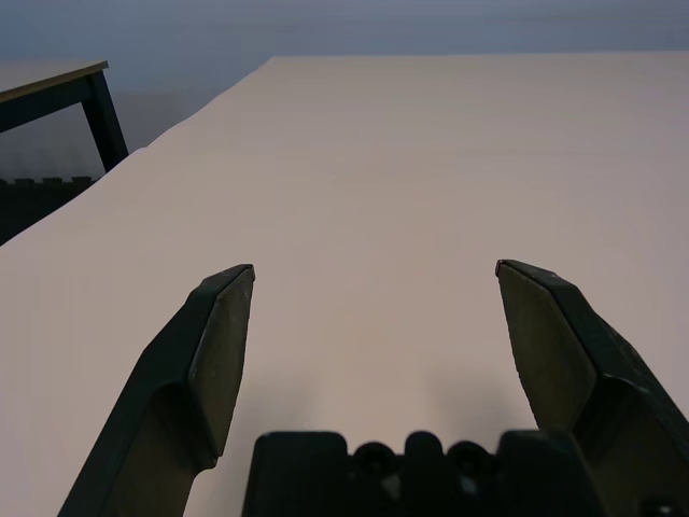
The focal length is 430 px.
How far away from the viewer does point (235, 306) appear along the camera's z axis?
0.353ft

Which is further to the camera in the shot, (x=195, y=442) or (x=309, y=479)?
(x=195, y=442)

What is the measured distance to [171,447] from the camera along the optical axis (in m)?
0.078

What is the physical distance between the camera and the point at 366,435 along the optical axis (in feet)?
0.476

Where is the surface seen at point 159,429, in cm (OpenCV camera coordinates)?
(-3.2, 3.0, 7.4)

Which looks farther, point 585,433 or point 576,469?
point 585,433

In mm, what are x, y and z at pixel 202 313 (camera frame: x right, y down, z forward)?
(-31, 12, 92)

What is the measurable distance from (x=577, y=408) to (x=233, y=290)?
8.0cm

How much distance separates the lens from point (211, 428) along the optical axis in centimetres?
8.4

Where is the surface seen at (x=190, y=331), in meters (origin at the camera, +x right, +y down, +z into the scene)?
(-0.032, 0.015, 0.087)

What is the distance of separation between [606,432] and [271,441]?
0.061 meters

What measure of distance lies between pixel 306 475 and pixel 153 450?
0.031 metres

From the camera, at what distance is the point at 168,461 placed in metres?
0.076

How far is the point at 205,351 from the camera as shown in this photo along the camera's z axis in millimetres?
85

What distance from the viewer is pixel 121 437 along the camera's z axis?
6.6cm

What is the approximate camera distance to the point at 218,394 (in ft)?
0.296

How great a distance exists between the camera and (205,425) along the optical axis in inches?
3.24

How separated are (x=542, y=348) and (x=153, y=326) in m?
0.162

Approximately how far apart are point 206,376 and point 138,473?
21mm

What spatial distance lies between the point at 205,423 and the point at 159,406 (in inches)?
0.44
